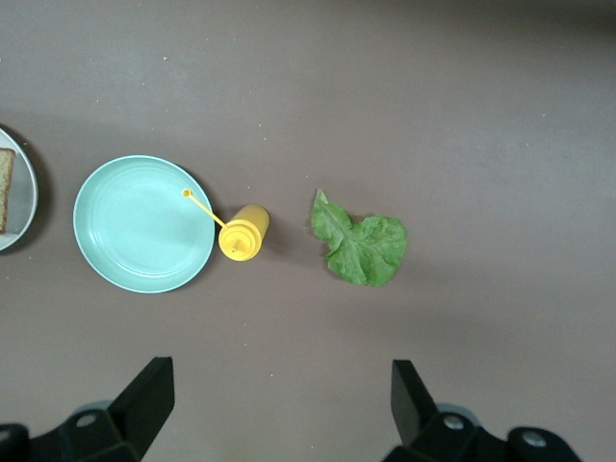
Suppose two copies of the mint green plate located at <144, 236> slid sideways at the same speed in opposite directions. Which way, left or right, is the one that exits the photo first going? Answer: left
After flipping this image so left swaps with right, is the mint green plate located at <144, 236> on the left or right? Answer: right
